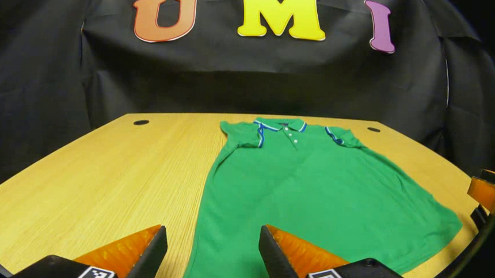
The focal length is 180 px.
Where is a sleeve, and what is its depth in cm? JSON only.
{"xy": [242, 132], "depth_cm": 47.4}
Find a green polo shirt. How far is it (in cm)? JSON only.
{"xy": [299, 179], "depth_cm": 27.6}
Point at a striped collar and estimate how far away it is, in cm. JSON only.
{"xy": [273, 124], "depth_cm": 50.6}
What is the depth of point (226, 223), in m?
0.201
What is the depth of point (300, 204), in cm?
22.0
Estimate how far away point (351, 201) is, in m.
0.205
